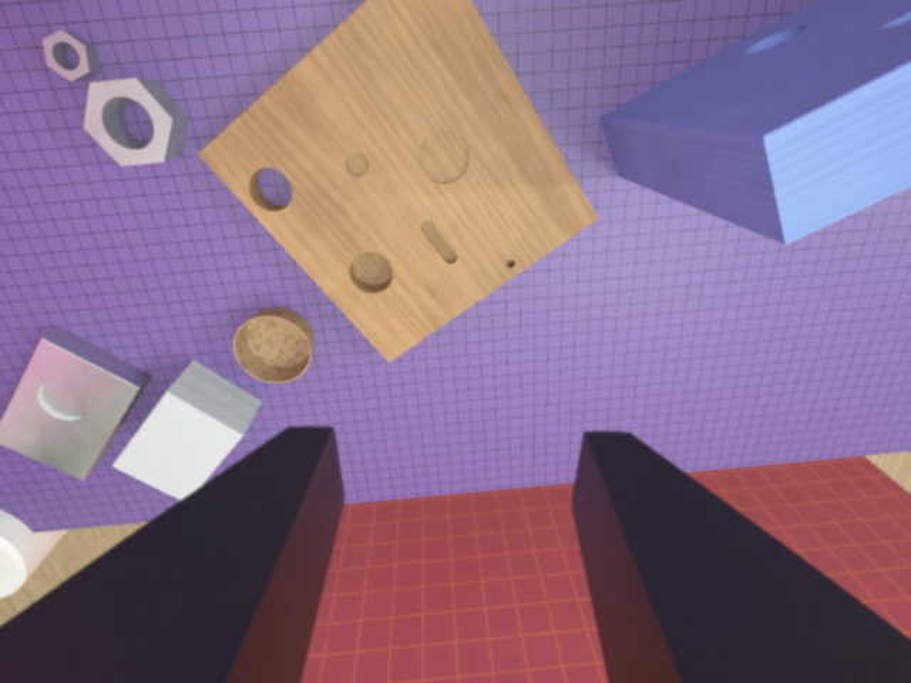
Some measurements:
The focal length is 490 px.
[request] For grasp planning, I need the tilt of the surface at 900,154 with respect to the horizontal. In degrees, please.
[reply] 0 deg
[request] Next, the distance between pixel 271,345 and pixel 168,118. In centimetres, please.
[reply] 13.9cm
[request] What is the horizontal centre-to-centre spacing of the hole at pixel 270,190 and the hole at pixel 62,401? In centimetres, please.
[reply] 20.2cm
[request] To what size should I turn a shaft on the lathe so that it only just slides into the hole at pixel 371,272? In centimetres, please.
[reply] 2.6cm
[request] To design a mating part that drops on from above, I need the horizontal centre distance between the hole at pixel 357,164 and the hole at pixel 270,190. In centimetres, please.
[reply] 4.9cm
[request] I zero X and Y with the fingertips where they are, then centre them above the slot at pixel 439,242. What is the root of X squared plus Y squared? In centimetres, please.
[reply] 2.0cm
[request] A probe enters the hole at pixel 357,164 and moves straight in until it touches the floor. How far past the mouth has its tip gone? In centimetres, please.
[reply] 0.4cm
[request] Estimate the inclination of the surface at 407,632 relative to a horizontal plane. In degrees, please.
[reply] 90 deg
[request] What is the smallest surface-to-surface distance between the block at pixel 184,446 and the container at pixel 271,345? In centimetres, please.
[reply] 2.7cm
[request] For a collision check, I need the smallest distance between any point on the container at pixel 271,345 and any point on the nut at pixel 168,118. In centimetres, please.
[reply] 9.4cm
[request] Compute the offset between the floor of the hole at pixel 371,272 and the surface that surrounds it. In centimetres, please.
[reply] 1.5cm
